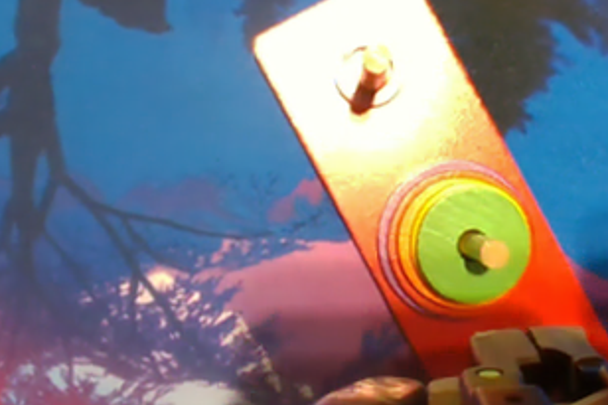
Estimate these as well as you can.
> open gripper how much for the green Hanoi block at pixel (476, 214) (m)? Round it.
0.03
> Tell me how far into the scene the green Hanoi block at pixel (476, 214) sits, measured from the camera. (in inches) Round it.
10
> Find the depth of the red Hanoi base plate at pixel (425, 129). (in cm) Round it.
30
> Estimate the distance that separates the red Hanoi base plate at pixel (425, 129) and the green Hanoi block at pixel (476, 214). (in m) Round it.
0.05
